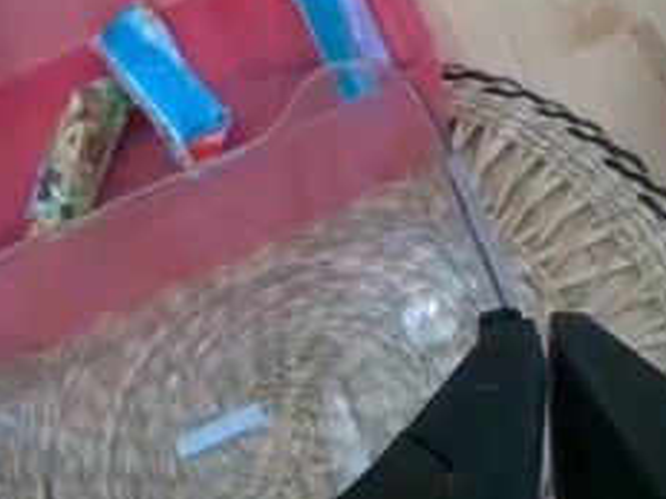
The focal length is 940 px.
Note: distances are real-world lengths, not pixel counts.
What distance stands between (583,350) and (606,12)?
0.372 m

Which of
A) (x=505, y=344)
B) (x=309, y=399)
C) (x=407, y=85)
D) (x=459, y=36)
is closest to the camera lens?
(x=505, y=344)

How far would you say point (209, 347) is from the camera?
0.417 meters

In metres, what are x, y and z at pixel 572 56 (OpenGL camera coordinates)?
(0.112, 0.090, -0.424)

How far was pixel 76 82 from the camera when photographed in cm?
51.0

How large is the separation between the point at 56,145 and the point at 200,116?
0.227 ft

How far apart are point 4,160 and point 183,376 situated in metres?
0.167

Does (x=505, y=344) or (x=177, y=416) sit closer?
(x=505, y=344)

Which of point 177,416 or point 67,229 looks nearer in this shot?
point 67,229

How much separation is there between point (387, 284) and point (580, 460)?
1.039 ft

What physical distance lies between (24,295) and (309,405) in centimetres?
12.3

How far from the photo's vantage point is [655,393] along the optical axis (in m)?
0.080

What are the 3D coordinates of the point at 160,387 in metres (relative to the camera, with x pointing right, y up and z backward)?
(-0.071, -0.058, -0.417)

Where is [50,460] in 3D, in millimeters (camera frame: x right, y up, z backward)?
(-117, -88, -421)

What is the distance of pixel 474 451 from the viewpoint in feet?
0.233

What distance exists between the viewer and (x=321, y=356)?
399 millimetres

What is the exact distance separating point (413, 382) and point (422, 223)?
70 millimetres

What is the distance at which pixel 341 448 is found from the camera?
0.379 metres

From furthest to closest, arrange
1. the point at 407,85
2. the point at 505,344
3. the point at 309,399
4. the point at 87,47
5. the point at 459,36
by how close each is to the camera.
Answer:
the point at 87,47 > the point at 459,36 > the point at 309,399 > the point at 407,85 > the point at 505,344

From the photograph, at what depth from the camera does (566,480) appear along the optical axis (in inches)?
3.57

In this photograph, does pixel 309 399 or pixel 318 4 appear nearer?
pixel 309 399

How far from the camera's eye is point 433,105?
0.401 m

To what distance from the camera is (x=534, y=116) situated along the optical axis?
412mm
